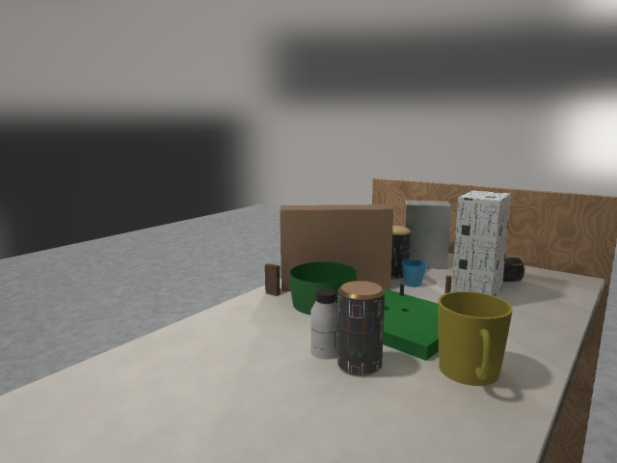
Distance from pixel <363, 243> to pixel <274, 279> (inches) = 7.9
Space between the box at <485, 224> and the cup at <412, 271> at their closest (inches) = 2.8
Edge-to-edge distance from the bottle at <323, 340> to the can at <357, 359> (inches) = 0.3
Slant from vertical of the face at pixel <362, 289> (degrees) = 90
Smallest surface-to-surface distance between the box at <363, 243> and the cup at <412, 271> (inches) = 1.1
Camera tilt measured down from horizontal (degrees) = 14
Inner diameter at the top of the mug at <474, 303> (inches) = 3.6
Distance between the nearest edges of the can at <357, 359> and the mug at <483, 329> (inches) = 3.0
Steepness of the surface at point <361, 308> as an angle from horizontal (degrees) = 90
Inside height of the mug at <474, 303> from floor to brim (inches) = 3.9
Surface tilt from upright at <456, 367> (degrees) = 5
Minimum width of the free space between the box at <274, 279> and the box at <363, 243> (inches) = 0.6
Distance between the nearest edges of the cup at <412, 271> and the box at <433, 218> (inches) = 3.7
